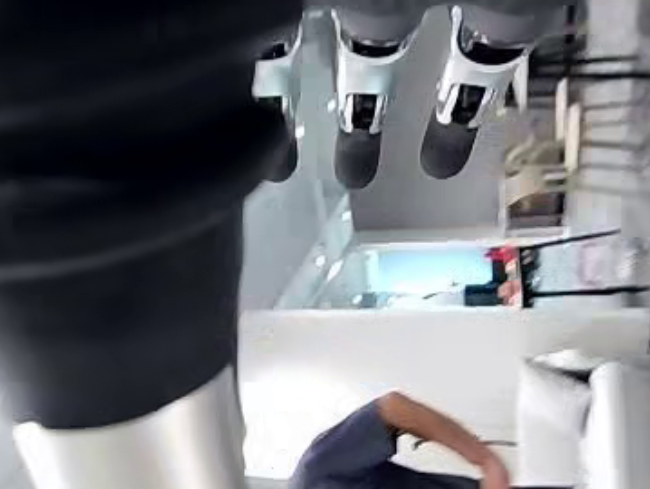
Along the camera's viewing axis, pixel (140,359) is 8.0cm out.
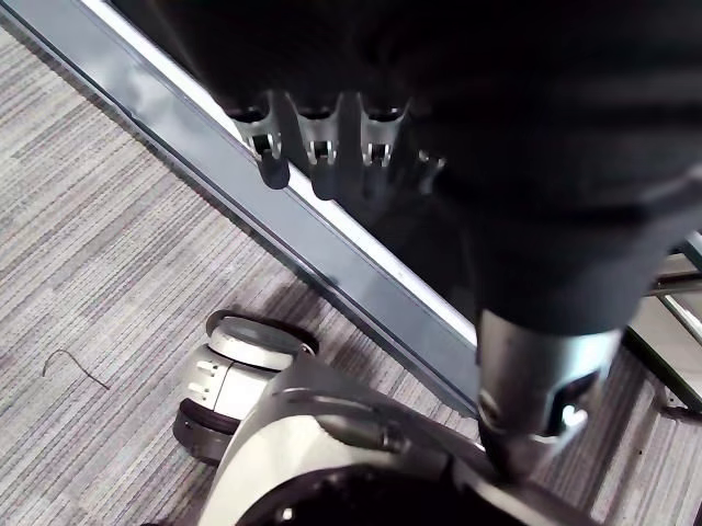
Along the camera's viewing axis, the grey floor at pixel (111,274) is 53.0cm out.
